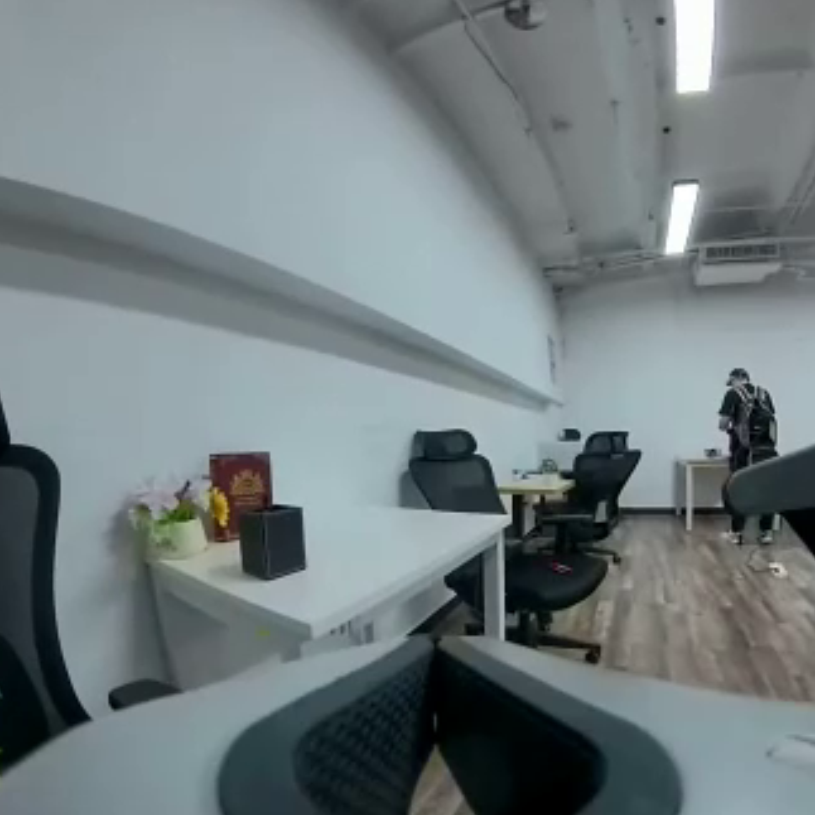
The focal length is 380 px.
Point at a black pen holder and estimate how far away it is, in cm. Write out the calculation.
Location: (273, 543)
Edges: (240, 542), (304, 542)
Apparent span = 304 - 240 = 64 px
Actual span ~ 11.4 cm
Distance from the camera = focal length * actual span / apparent span = 380 * 11.4 / 64 = 67.7 cm
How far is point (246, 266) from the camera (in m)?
0.911
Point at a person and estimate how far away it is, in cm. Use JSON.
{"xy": [748, 422], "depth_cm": 320.7}
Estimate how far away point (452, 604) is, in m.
2.178
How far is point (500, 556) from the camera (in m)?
1.135
